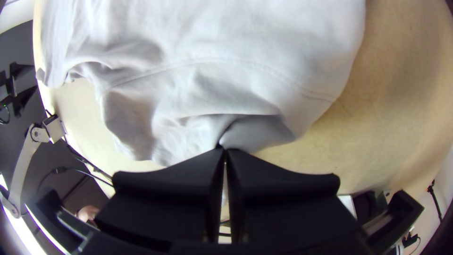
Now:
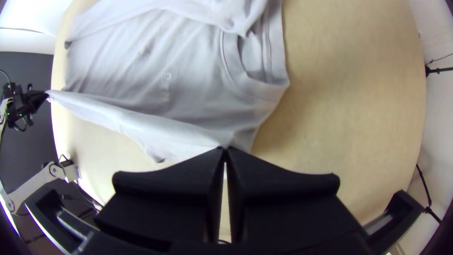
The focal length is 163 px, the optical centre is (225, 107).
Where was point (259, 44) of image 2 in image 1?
out of view
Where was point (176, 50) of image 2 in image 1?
out of view
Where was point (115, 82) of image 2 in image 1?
out of view
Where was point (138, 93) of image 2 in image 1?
out of view
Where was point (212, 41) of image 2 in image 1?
out of view
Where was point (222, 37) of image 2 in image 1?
out of view
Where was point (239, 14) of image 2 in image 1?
out of view
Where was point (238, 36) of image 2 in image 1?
out of view
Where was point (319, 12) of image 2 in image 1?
out of view
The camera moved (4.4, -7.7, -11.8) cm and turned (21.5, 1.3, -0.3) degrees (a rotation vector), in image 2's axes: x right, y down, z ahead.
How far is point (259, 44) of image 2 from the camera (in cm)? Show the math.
In image 1: out of view, so can't triangulate
Depth ≈ 17.9 cm
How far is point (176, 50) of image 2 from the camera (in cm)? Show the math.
In image 1: out of view, so can't triangulate
Depth ≈ 20.6 cm
